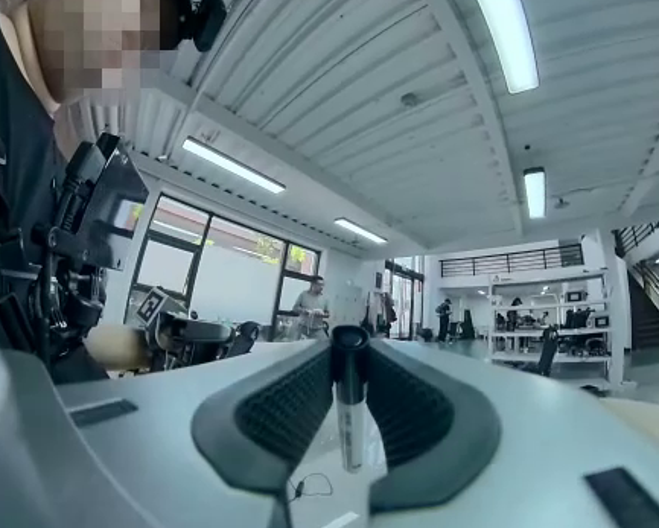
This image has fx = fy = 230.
From the camera, how far is point (428, 320)? Tell me briefly. -> About 618 centimeters.
Point (311, 177) is how far from the camera? Tell me briefly. -> 253 centimeters from the camera.
What's the camera's distance to point (509, 267)? Answer in a sentence. -> Point (509, 267) sits about 556 centimeters away.
How far away from the viewer does point (436, 326) sit? Tell me briefly. -> 631 centimeters.
From where this photo was taken, how far away is point (381, 34)? Tell me briefly. -> Looks like 98 centimeters.
distance from camera to point (457, 19)? Answer in a sentence. -> I'd say 67 centimeters.
So is point (410, 35) further from the camera than 210 centimeters, would you say? -> Nope.
